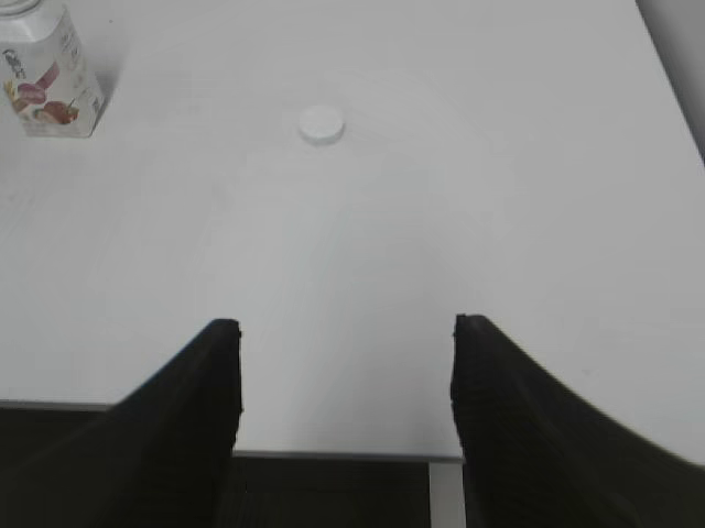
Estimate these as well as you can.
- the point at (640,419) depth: 35 centimeters
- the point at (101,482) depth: 6 centimeters
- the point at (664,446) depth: 34 centimeters
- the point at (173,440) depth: 8 centimeters
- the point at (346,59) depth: 54 centimeters
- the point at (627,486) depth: 6 centimeters
